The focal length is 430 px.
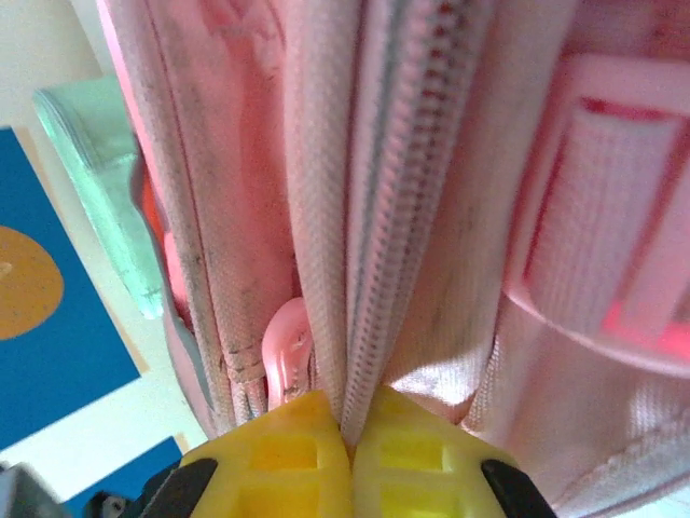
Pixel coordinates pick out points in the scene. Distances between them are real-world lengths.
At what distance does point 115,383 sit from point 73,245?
228 millimetres

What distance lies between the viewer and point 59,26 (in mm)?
588

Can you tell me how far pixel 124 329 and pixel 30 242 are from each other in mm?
184

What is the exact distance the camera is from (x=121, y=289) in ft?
2.18

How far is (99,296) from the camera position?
0.65m

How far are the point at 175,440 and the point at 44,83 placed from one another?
597mm

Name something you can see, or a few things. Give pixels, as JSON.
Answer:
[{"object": "zip track", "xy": [377, 271]}]

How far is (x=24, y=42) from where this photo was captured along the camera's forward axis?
22.40 inches

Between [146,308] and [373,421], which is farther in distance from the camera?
[146,308]

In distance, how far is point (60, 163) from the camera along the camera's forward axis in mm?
606

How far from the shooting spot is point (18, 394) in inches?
23.78

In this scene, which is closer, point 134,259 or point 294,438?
point 294,438

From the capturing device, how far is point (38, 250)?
60.0 cm

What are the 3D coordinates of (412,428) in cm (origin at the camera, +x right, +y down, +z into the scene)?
(1.2, 2.9, 7.3)

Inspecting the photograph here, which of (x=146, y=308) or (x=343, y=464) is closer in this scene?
(x=343, y=464)

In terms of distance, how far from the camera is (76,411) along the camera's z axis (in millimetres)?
646

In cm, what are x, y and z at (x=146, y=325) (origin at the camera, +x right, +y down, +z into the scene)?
(-32.3, 10.9, 69.1)
